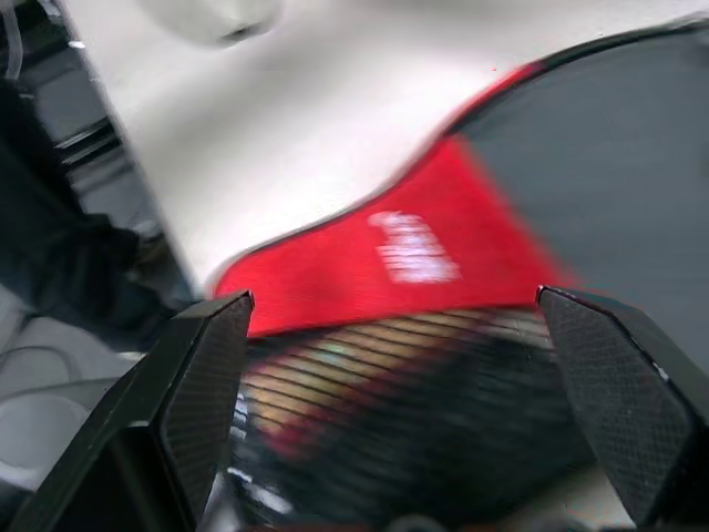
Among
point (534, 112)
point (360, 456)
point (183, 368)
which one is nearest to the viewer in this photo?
point (183, 368)

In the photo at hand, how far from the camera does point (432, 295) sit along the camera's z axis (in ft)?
0.534

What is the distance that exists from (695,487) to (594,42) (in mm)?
226

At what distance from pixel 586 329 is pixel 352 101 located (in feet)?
0.627

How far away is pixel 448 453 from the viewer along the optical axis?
0.446 ft

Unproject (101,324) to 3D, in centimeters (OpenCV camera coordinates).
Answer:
(-48.1, 11.2, 83.7)

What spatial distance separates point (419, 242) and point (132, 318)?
32.70 inches

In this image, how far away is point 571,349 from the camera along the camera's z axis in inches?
3.60

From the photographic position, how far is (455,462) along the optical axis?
5.30 inches

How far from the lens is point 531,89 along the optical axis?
212mm

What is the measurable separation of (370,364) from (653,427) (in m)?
0.096

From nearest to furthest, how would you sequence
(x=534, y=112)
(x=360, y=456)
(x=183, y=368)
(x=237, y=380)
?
(x=183, y=368), (x=237, y=380), (x=360, y=456), (x=534, y=112)

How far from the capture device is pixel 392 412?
0.144 m

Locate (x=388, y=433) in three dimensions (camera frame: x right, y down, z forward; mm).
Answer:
(13, 55, 141)

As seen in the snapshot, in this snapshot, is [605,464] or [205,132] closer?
[605,464]

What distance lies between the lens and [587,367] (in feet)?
0.278

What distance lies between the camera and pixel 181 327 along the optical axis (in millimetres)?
77

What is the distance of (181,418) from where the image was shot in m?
0.065

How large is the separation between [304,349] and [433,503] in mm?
66

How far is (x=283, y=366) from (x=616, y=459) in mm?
109

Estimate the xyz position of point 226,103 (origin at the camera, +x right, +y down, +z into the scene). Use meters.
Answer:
(-0.074, -0.098, 0.260)

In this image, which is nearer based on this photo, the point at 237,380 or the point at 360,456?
the point at 237,380

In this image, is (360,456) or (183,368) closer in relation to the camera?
(183,368)
